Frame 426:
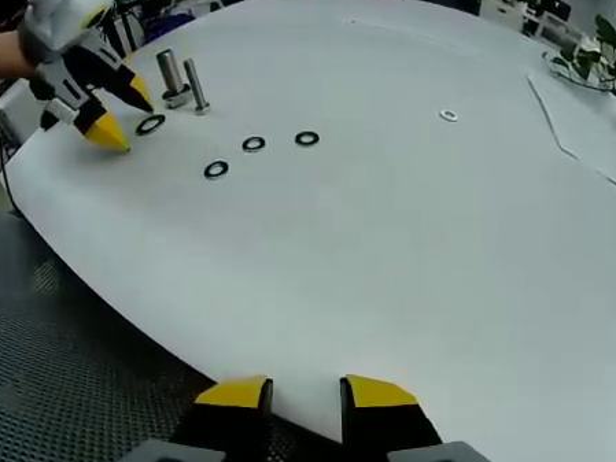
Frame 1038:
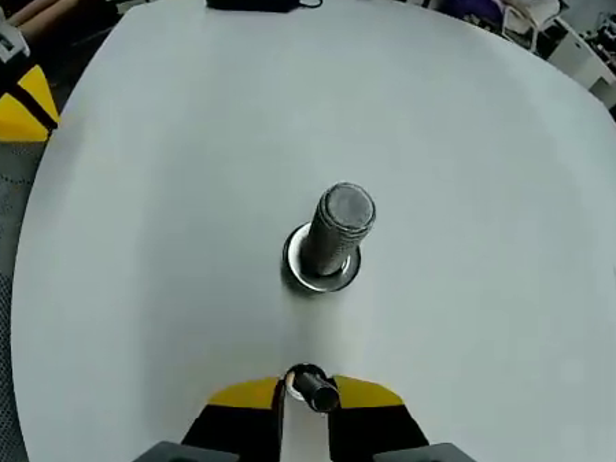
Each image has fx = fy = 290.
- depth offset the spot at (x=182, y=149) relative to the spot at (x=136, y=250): 3.0 centimetres
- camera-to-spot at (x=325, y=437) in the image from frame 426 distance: 10.8 centimetres
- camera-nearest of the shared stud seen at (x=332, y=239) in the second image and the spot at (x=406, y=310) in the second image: The shared stud seen at (x=332, y=239) in the second image
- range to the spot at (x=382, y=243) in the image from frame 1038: 16.5 centimetres
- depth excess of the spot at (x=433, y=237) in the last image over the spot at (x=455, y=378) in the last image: 3.4 centimetres
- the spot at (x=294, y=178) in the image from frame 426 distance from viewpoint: 20.3 centimetres
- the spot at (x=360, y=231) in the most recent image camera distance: 9.0 centimetres
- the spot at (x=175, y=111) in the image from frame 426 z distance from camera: 28.0 centimetres
